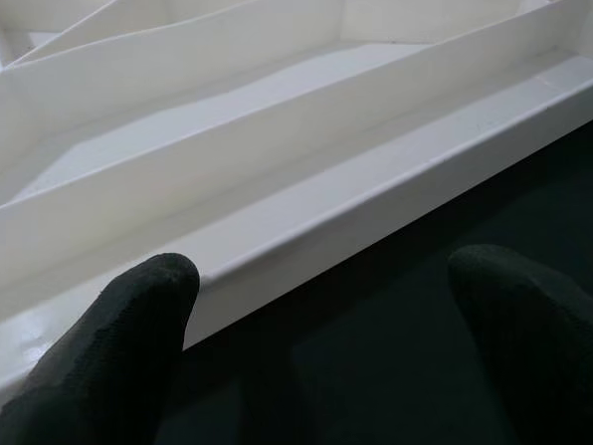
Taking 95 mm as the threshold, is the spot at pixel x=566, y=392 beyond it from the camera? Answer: No
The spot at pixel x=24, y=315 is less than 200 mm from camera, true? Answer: Yes
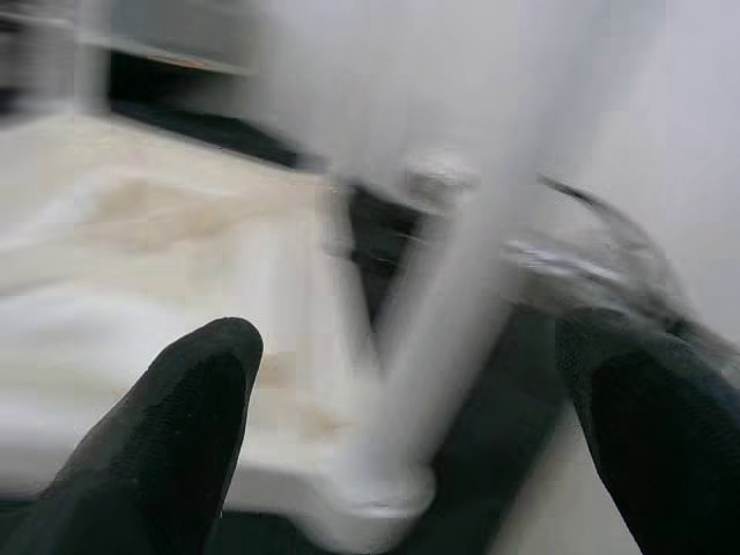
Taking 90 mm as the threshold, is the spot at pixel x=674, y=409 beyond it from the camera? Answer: No
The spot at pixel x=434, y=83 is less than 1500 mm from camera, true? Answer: Yes
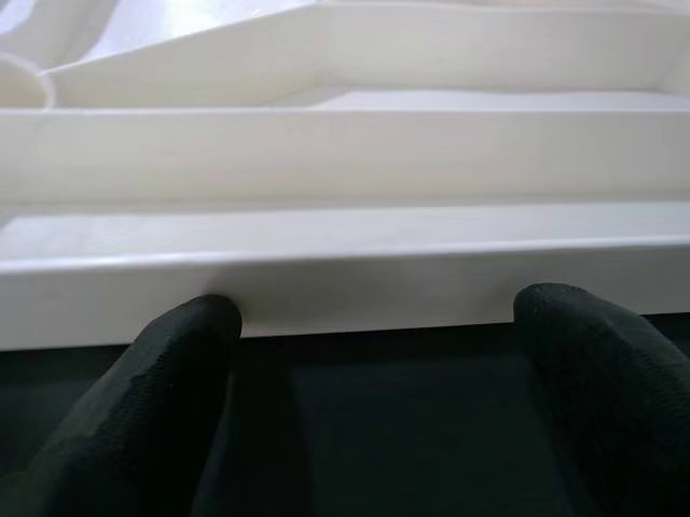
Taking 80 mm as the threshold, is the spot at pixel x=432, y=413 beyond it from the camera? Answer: Yes
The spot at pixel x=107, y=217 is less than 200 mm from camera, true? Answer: Yes
